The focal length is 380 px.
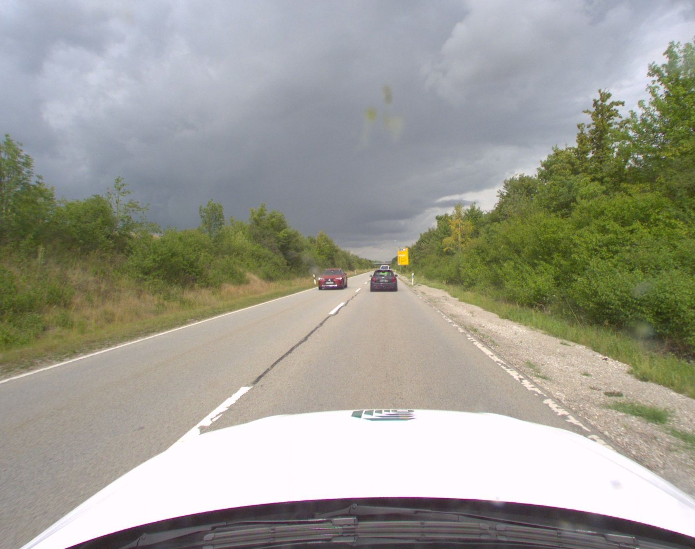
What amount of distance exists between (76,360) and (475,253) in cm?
2296

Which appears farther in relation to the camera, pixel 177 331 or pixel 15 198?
pixel 15 198

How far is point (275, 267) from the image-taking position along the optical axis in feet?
119

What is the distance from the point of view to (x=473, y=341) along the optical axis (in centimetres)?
741

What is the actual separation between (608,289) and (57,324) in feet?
46.6

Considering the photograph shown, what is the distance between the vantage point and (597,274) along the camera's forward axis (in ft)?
30.2

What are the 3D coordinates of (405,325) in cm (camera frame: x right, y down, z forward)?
(151, 128, 974)

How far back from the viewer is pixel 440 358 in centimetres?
617

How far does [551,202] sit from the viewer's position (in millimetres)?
17797

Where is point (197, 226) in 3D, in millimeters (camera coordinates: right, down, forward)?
(-10499, -3382, 28050)

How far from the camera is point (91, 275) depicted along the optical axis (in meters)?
14.4

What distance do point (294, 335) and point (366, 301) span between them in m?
8.09

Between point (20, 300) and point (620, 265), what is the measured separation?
1512 centimetres

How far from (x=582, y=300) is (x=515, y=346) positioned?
12.6ft

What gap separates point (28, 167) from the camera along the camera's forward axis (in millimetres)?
14037

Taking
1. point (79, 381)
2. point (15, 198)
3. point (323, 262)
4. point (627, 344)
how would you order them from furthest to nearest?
point (323, 262) > point (15, 198) > point (627, 344) > point (79, 381)

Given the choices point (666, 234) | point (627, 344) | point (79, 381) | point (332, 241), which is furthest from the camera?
point (332, 241)

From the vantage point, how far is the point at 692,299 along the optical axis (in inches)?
247

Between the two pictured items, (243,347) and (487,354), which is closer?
(487,354)

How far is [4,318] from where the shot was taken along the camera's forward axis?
411 inches

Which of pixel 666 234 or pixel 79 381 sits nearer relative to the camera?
pixel 79 381

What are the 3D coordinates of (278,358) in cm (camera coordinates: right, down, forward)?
(-113, 139, 658)

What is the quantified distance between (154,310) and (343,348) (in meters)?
10.5
